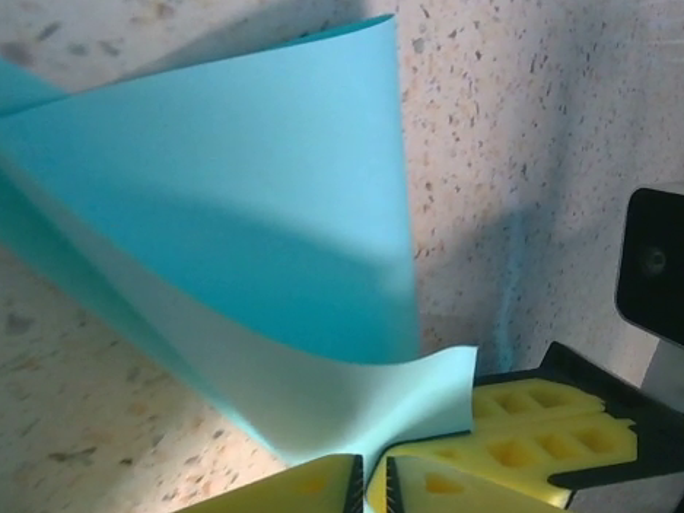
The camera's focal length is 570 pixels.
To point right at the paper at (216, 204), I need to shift 2.4 cm left and 4.3 cm up.
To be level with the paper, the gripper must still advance 1.4 cm.
